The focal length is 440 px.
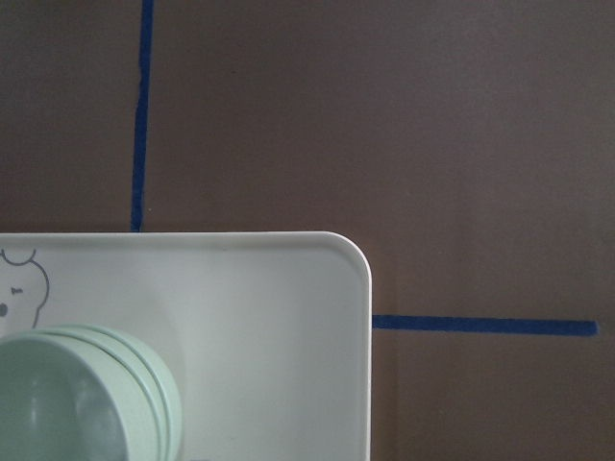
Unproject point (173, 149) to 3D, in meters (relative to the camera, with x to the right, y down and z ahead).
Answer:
(-0.105, -0.062, 0.345)

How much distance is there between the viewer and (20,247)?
35.4cm

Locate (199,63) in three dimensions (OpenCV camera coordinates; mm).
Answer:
(-86, -130, 349)

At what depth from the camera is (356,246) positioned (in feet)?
1.025

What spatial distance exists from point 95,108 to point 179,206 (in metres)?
0.111

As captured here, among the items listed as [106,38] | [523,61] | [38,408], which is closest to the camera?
[38,408]

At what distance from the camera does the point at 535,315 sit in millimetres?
294

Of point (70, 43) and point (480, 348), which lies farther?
point (70, 43)

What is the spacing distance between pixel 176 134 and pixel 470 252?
235 millimetres

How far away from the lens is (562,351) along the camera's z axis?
0.289 meters

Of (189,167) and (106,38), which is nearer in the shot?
(189,167)

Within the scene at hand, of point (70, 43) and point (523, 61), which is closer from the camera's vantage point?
point (523, 61)

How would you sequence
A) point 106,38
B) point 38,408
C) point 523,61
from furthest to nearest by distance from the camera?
point 106,38 > point 523,61 > point 38,408

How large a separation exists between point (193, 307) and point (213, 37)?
210 mm

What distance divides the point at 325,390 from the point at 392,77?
0.750 ft

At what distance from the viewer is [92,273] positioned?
13.47 inches

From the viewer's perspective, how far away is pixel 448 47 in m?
0.320

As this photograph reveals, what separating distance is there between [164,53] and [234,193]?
0.130m

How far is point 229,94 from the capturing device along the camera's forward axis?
342 mm

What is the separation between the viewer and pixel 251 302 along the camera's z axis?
0.321 m

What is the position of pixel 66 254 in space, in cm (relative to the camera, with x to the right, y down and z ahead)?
(-18.9, 2.0, 34.7)

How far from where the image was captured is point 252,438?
0.311 meters

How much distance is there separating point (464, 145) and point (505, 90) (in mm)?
48
